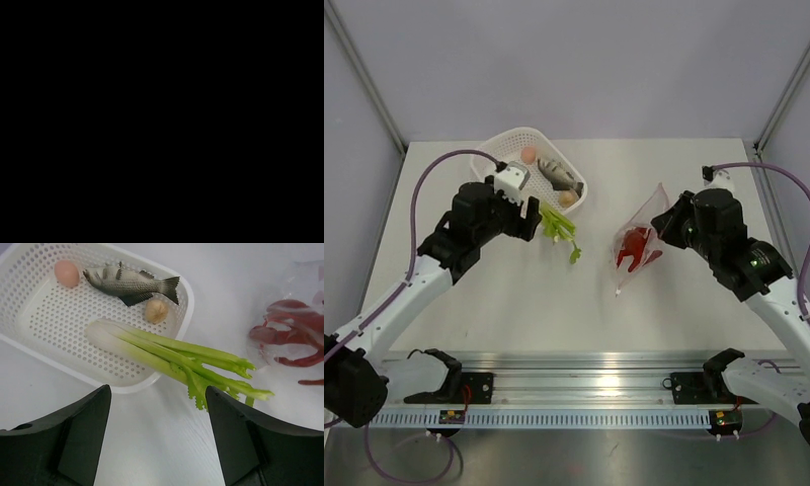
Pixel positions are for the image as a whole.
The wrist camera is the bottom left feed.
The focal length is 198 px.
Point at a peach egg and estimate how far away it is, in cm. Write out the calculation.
Pixel: (67, 273)
Endpoints: (56, 278), (76, 269)
Size in pixels = √((76 − 56)² + (278 − 269)²) = 22 px
Actual size ≈ 4.6 cm
Distance = focal length × actual size ÷ size in pixels = 198 × 4.6 ÷ 22 = 41.4 cm
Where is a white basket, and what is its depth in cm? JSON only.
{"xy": [61, 367], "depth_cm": 29.4}
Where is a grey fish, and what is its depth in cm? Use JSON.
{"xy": [129, 284], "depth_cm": 37.4}
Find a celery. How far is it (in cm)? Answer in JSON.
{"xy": [172, 351], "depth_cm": 27.1}
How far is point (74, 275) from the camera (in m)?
0.412
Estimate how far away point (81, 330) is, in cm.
40.2
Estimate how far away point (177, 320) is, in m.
0.388
